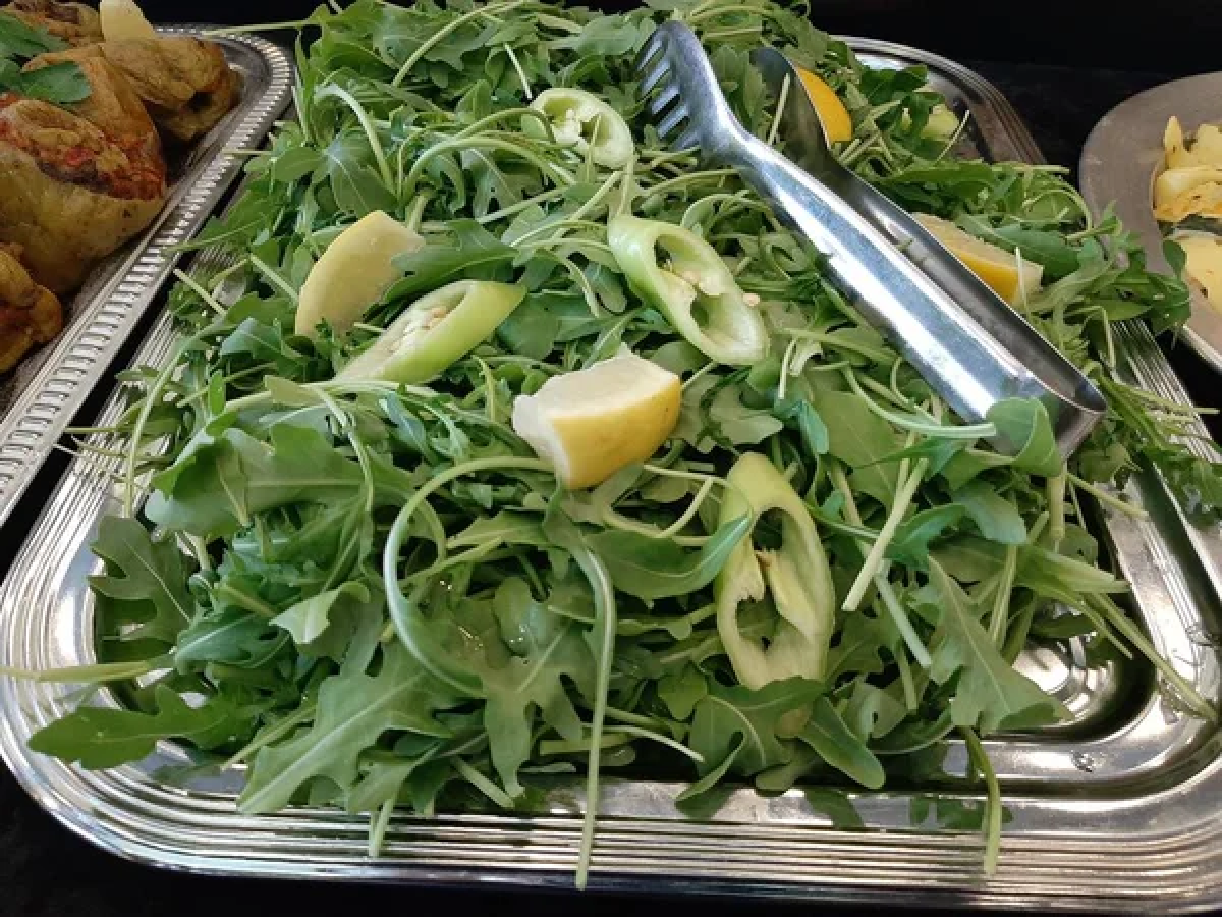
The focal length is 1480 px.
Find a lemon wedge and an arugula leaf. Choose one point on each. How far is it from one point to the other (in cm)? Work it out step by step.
Lemon wedge: at (599, 418), depth ≈ 42.2 cm
Arugula leaf: at (139, 730), depth ≈ 41.2 cm
Gap in the image plane ≈ 15.5 cm
Depth gap = 42.2 − 41.2 = 1.0 cm
Total distance = √(gap in the image plane² + depth gap²) = √(15.5² + 1.0²) = 15.5 cm
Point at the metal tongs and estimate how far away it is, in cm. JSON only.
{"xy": [870, 245], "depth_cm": 49.5}
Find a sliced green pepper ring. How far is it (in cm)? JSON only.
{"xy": [774, 579], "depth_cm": 43.5}
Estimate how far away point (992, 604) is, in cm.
44.0
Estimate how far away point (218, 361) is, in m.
0.52
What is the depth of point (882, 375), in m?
0.48
